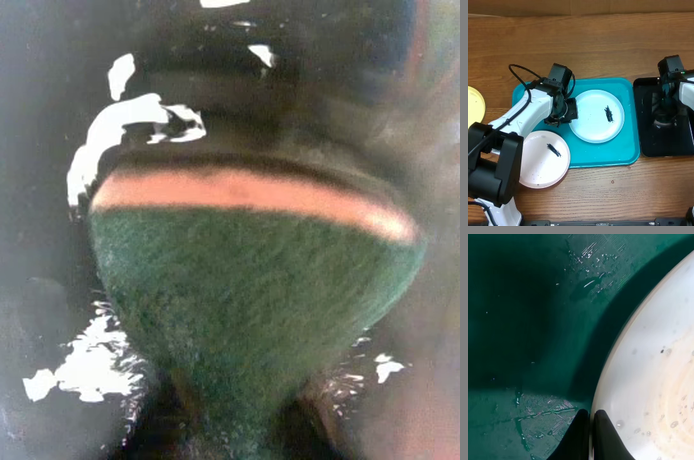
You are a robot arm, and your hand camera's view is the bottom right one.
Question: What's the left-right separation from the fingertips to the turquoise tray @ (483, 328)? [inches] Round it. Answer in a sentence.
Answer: The left-right offset of the turquoise tray @ (483, 328) with respect to the end effector is 2 in left.

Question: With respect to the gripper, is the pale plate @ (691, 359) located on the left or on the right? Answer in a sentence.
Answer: In this image, the pale plate @ (691, 359) sits on the gripper's right.

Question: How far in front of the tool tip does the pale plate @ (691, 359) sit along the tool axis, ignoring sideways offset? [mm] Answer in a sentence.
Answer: Depth-wise, along the approach, the pale plate @ (691, 359) lies in front of the fingers by 24 mm.

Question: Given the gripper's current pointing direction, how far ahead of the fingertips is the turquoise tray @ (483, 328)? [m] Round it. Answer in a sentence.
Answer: Ignoring sideways offset, the turquoise tray @ (483, 328) is ahead of the fingertips along the gripper's axis by 0.01 m.

